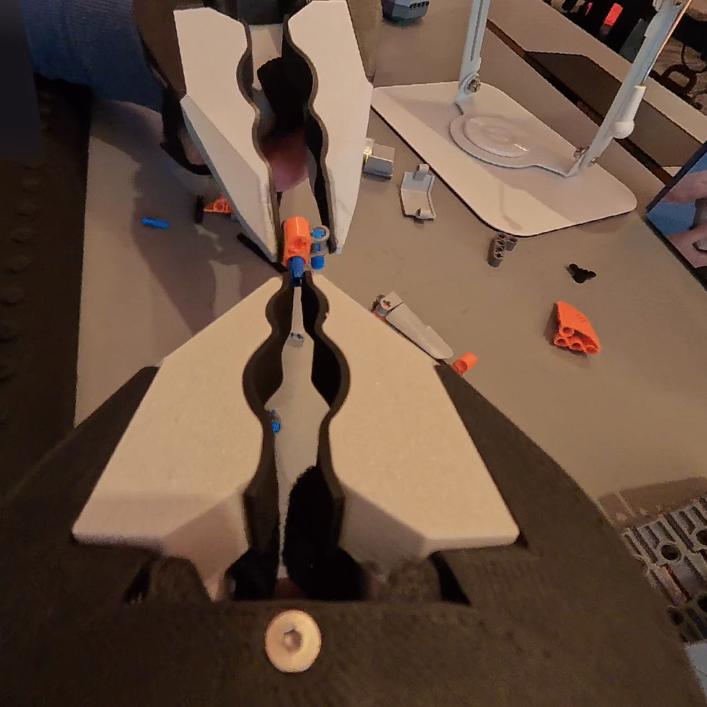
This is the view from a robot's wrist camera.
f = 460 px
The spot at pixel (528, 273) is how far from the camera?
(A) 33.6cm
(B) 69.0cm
A

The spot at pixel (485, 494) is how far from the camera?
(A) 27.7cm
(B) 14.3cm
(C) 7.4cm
C

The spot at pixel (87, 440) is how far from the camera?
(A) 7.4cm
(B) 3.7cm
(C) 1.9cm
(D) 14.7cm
A

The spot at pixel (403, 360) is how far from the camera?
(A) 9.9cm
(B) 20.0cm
A

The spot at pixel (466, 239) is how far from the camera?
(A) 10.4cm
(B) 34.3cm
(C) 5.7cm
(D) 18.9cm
B

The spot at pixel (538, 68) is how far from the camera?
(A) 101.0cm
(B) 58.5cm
B

